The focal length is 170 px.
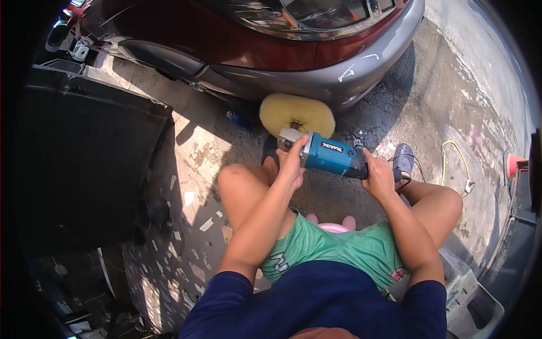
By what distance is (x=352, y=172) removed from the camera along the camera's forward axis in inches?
17.50

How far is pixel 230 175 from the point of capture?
449mm

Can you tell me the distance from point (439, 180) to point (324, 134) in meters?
0.830

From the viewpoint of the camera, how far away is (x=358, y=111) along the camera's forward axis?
808 mm

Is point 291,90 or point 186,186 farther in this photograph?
point 186,186

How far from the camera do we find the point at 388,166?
40.6 centimetres

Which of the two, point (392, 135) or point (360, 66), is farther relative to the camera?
point (392, 135)

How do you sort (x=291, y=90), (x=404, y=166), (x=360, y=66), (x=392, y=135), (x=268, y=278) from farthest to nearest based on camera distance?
(x=392, y=135) → (x=404, y=166) → (x=268, y=278) → (x=291, y=90) → (x=360, y=66)

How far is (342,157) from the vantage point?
1.426 feet

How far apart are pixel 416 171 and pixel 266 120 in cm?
82.4

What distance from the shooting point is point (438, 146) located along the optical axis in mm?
692

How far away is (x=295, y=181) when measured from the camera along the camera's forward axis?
43.5 centimetres

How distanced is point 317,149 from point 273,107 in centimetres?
18.0

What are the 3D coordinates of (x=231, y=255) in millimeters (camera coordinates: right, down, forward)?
(-103, 187, 353)

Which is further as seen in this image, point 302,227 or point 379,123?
point 379,123

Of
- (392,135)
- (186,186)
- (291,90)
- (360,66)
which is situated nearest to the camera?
(360,66)

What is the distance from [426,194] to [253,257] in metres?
0.557

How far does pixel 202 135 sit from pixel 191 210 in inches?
21.16

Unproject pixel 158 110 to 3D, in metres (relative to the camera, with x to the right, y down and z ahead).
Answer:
(-0.912, -0.478, 1.048)

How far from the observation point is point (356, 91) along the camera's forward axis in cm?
48.4

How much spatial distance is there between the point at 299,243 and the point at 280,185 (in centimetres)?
18.1

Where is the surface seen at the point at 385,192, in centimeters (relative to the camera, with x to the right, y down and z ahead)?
(28.3, 5.2, 39.2)

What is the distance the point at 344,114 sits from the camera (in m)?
0.823
